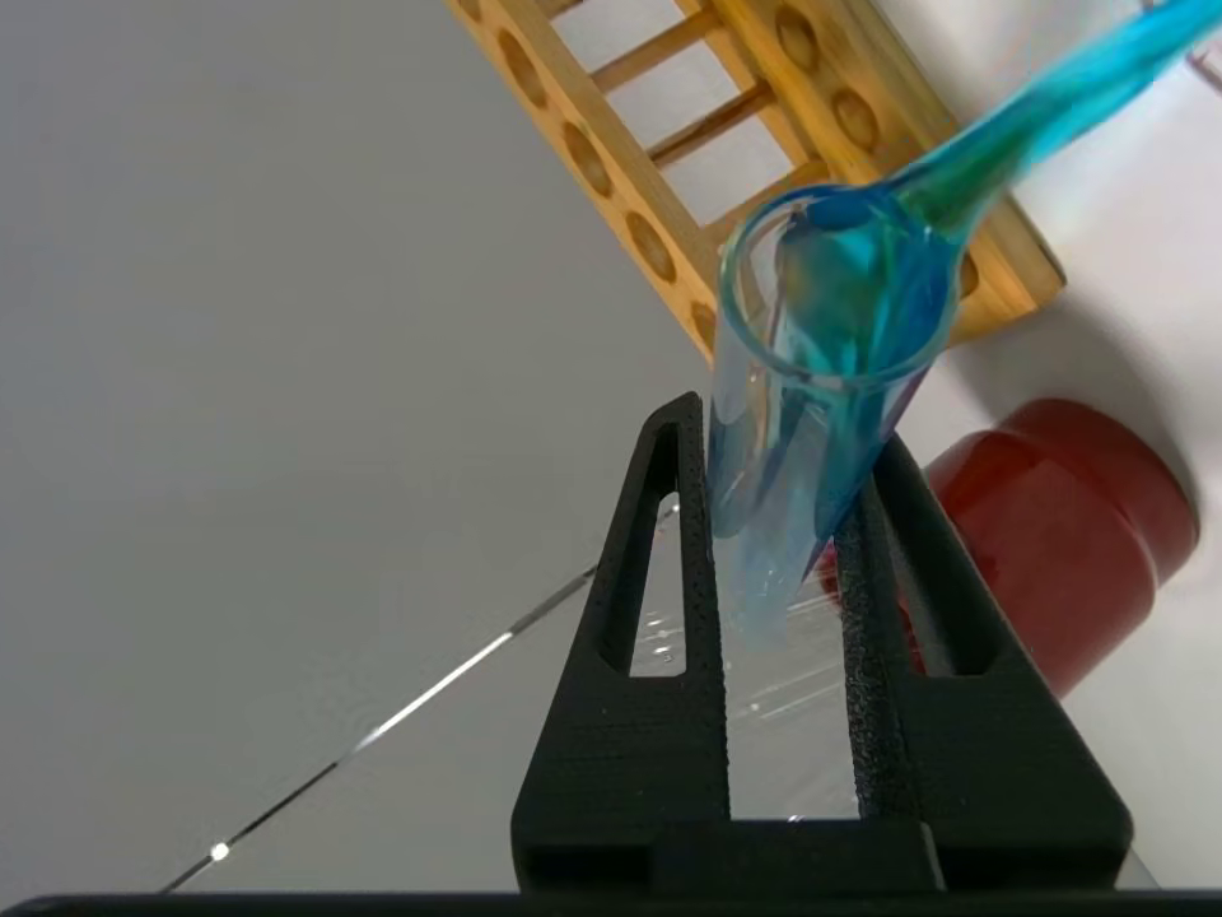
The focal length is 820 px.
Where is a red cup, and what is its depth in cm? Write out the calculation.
Position in the image: (1058, 492)
Edge pixels: (1008, 417), (1138, 624)
Size in the image = √((1138 − 1008)² + (624 − 417)²) = 244 px
Real size ≈ 7.2 cm
Distance = focal length × real size ÷ size in the image = 820 × 7.2 ÷ 244 = 24.2 cm
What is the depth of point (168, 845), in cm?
37.7
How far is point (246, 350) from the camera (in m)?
0.398
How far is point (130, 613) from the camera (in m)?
0.381
